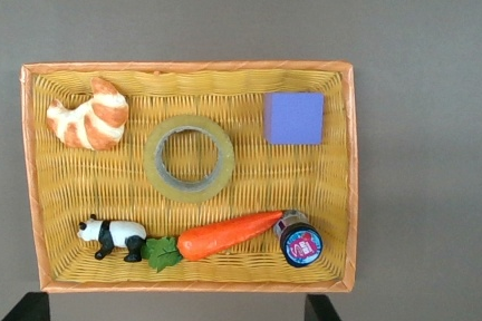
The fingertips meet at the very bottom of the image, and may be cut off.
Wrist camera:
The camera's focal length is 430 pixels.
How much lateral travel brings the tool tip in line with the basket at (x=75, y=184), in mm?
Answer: left: 164 millimeters
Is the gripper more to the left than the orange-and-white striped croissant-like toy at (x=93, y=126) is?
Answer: no
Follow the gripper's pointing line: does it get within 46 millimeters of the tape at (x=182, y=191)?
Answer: yes
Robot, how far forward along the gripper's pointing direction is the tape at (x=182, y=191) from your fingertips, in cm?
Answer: 37.3 centimeters
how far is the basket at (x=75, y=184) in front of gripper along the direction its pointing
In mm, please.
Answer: 418 millimeters
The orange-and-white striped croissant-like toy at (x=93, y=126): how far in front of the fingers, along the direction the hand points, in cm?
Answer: 36.9 centimeters
